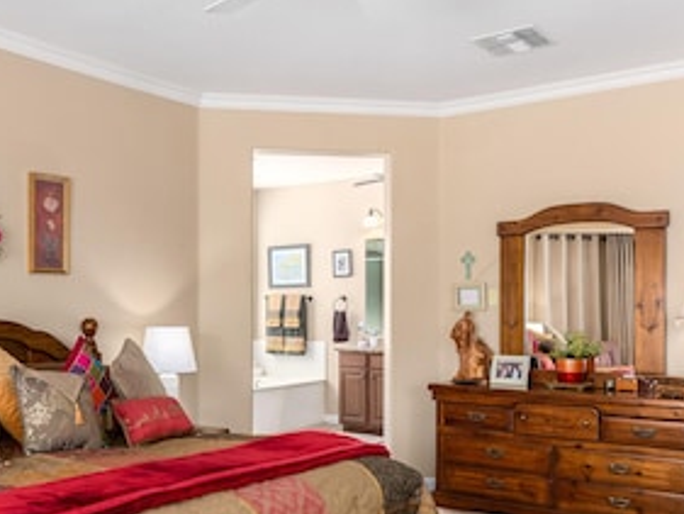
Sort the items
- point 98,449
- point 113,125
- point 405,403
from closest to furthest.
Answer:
point 98,449
point 113,125
point 405,403

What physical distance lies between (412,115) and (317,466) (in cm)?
342

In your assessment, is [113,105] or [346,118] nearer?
[113,105]

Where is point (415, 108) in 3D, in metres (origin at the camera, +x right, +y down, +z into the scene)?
(0.50, -1.03, 5.85)

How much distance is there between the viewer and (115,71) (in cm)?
486

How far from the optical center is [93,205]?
4.71m

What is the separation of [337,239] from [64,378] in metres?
5.45

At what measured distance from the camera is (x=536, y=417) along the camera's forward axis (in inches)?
194

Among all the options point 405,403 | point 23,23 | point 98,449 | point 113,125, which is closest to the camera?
point 98,449

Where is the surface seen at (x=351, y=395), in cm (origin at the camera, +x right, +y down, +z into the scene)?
(9, 141, 825)

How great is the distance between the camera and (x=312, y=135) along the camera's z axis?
223 inches

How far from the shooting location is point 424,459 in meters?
5.79

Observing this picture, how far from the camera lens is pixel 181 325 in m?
5.23

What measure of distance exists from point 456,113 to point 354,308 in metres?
3.33

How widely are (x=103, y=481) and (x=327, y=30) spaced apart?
2.66m

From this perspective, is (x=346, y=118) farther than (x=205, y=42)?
Yes

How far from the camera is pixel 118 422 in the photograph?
3.64 meters

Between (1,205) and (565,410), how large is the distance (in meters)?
3.34

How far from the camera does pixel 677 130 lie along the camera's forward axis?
5033 mm

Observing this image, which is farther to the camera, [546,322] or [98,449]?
[546,322]

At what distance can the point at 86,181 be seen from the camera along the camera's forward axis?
467 centimetres

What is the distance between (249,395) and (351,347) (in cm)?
294

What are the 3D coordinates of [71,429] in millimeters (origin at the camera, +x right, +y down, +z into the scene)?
(-1135, 725, 3361)
